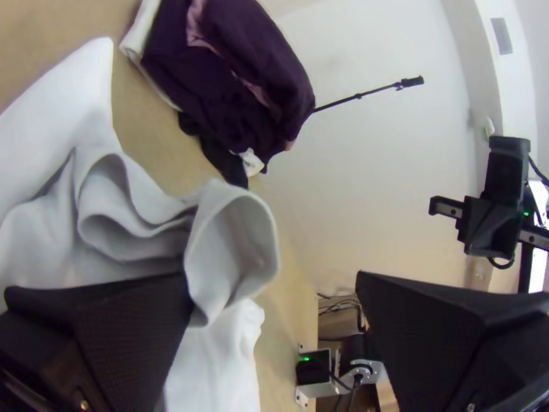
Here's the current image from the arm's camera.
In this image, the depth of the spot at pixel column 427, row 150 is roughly 1.55 m.
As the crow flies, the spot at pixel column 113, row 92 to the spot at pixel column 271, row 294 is 0.33 m.
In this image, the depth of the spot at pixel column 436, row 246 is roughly 1.90 m.
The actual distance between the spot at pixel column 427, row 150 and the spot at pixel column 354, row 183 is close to 0.57 m.
